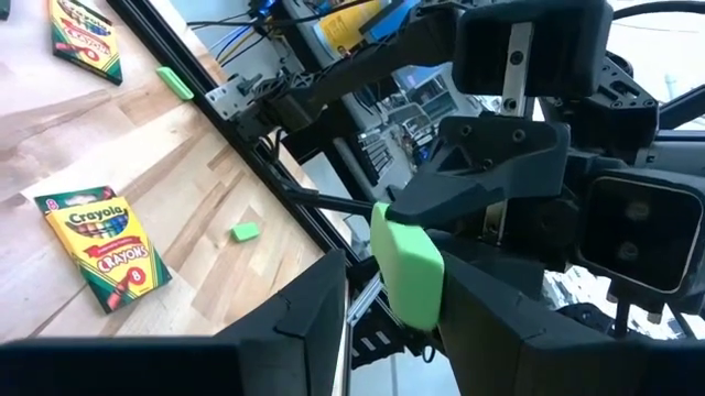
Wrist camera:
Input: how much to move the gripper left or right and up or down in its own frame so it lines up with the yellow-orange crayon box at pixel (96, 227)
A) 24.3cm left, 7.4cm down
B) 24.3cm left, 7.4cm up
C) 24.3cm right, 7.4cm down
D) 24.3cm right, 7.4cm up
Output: A
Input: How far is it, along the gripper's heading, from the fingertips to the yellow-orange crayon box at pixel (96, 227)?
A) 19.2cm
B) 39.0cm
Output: A
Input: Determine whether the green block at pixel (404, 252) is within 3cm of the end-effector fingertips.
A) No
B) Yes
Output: B
